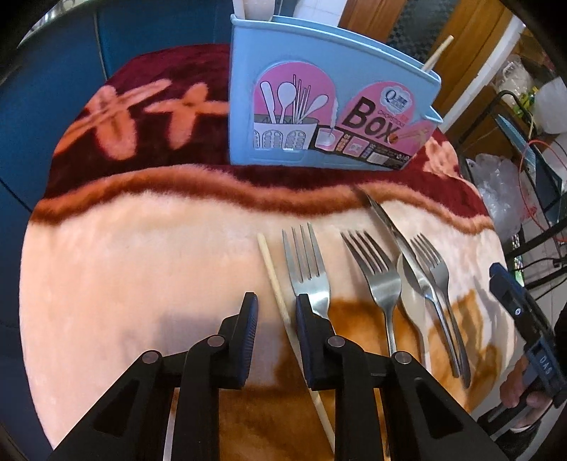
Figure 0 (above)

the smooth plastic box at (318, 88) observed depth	4.1 in
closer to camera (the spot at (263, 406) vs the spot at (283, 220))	the spot at (263, 406)
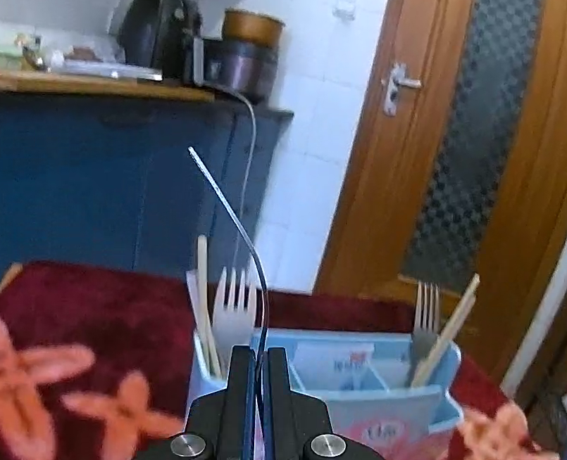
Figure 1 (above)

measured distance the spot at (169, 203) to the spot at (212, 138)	9.2 in
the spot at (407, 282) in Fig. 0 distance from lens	5.6 in
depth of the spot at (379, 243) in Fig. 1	60.1 in
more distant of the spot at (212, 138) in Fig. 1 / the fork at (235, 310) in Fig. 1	the spot at (212, 138) in Fig. 1
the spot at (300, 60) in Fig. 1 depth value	61.9 in
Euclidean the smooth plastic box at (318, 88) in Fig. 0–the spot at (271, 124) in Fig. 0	1.6 in
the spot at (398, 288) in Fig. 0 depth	4.8 in
